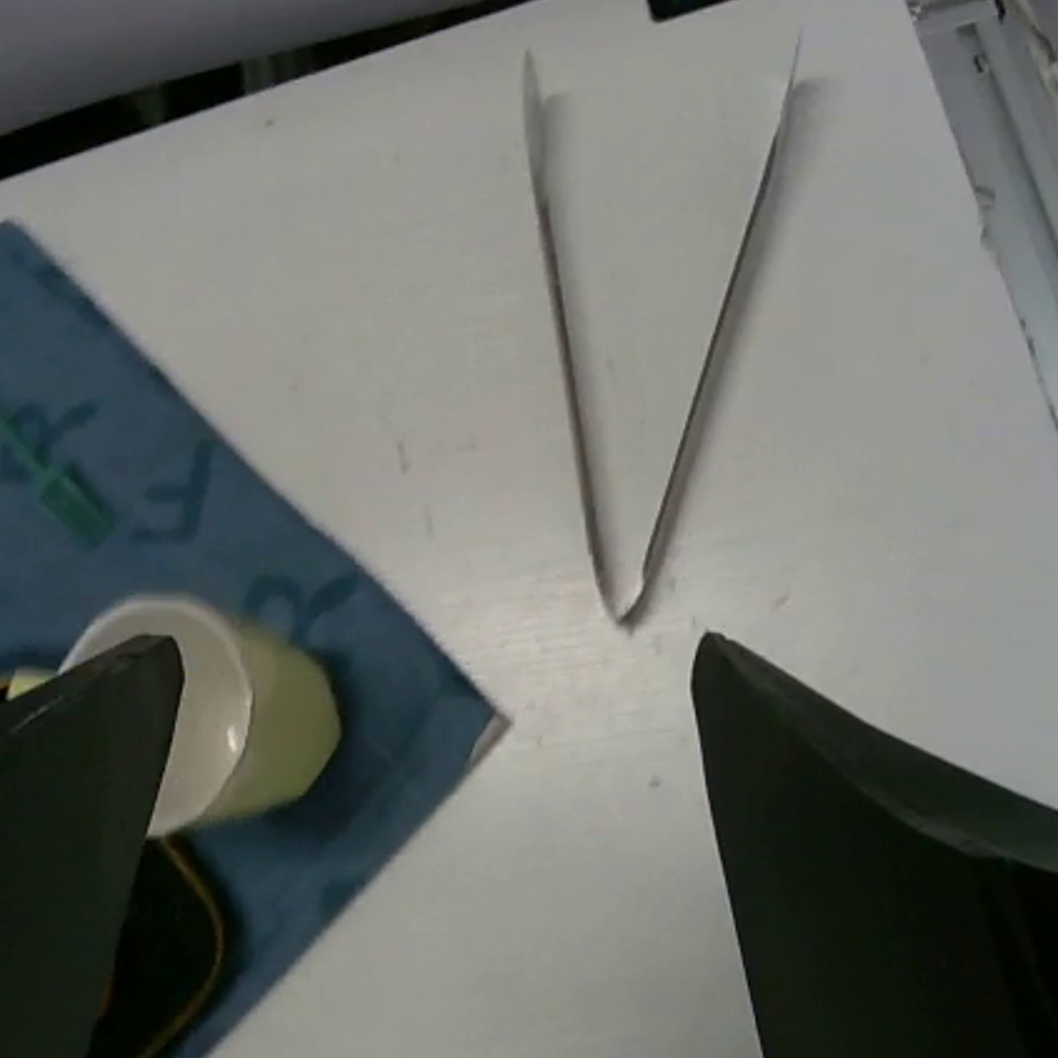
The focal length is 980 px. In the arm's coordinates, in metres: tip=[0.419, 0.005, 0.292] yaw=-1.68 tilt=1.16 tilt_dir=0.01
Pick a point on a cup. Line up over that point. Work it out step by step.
Cup: pixel (256, 724)
Where the gripper would land: (635, 751)
Offset right in the picture ≈ -0.120 m
Offset up in the picture ≈ 0.005 m
Picture right, in the arm's axes = (cos(yaw), sin(yaw)) = (cos(-1.68), sin(-1.68)) = (-0.109, -0.994)
Picture up, in the arm's axes = (-sin(yaw), cos(yaw)) = (0.994, -0.109)
Move = offset right × picture right + offset up × picture up = -0.120 × (-0.109, -0.994) + 0.005 × (0.994, -0.109) = (0.018, 0.119) m
New position = tip + move = (0.419, 0.005) + (0.018, 0.119) = (0.437, 0.124) m
Distance to move = √(0.018² + 0.119²) = 0.120 m
Already lined up (within 0.02 m)? 0.120 ≥ 0.02, so no
